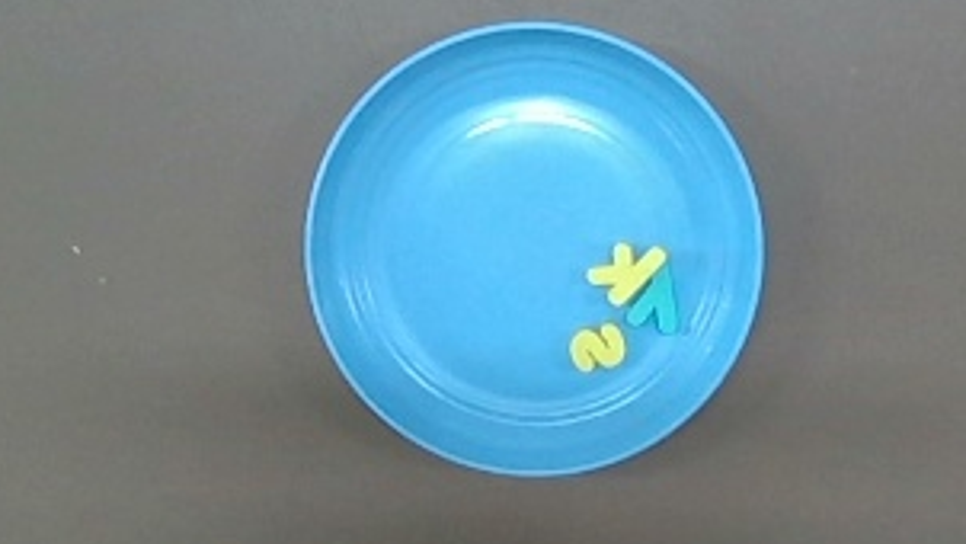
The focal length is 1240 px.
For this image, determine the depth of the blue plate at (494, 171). 21.6 inches
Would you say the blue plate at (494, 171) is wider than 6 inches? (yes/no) yes
